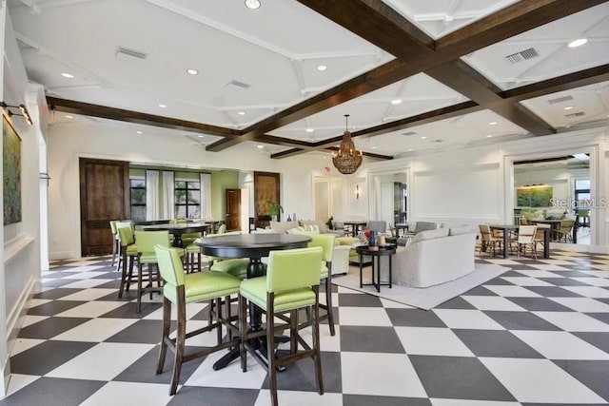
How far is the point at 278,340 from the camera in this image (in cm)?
260

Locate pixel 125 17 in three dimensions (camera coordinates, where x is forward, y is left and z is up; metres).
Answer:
(2.82, 1.72, 1.78)

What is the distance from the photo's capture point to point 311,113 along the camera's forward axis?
5.36 meters

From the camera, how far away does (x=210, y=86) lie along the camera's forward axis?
4570 millimetres

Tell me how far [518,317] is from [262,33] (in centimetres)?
412

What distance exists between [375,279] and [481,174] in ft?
21.0

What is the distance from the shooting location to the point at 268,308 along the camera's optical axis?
1879 millimetres

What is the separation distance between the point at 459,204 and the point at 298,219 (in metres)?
5.56

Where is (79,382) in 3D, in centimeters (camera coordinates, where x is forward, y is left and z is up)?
(208, 159, -127)

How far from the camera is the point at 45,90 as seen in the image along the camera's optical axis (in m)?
4.65

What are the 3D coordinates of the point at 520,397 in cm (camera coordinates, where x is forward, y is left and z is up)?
(187, -137, -124)

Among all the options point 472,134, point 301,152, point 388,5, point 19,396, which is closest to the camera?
point 19,396

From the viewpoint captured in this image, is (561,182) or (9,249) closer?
(9,249)

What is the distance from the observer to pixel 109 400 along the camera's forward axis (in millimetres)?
1882

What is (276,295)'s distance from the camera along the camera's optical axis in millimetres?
2002

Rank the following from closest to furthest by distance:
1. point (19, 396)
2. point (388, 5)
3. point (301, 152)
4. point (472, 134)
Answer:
point (19, 396), point (388, 5), point (472, 134), point (301, 152)

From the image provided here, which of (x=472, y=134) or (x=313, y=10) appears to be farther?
(x=472, y=134)

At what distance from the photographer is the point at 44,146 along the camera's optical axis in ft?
19.6

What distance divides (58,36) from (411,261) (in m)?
5.15

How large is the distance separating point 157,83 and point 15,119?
69.1 inches

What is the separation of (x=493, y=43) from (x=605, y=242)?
23.6 ft

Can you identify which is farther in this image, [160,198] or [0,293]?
[160,198]

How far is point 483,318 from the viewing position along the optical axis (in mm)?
3207
